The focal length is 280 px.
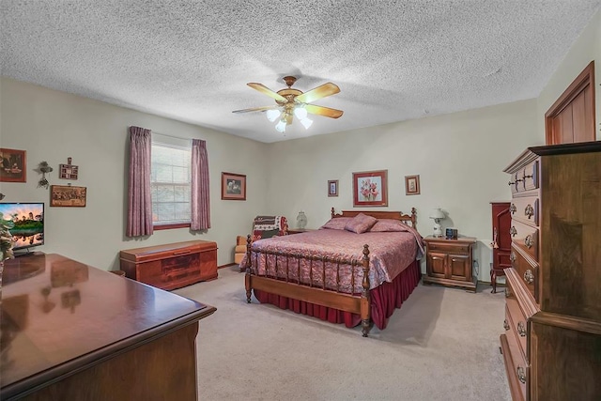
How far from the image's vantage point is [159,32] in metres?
2.28

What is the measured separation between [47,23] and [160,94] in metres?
1.44

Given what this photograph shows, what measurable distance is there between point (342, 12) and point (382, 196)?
3538mm

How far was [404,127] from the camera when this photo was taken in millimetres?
4895

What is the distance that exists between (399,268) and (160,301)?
2.76m

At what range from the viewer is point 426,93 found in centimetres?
364

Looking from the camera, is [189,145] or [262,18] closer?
[262,18]

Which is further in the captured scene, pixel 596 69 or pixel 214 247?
pixel 214 247

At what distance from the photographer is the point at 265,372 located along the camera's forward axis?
215 centimetres

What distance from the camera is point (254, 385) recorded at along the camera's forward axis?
200 centimetres

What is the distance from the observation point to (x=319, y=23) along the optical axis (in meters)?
2.17

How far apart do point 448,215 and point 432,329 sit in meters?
2.28

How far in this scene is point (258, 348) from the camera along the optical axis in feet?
8.13

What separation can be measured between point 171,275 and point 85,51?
295 centimetres

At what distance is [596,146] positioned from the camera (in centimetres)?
112

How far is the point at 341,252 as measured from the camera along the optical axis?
9.62 feet

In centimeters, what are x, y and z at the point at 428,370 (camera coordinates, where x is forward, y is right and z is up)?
(213, 98, -130)

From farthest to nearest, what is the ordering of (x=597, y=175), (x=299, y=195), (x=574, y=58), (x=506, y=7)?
(x=299, y=195)
(x=574, y=58)
(x=506, y=7)
(x=597, y=175)

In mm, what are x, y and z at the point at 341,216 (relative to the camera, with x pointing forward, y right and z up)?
(5473, 802, -313)

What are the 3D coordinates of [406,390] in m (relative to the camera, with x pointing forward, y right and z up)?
(1.93, 0.73, -1.31)

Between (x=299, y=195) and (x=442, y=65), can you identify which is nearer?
(x=442, y=65)

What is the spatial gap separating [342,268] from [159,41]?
2.70m

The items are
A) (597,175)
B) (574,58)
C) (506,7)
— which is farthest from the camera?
(574,58)
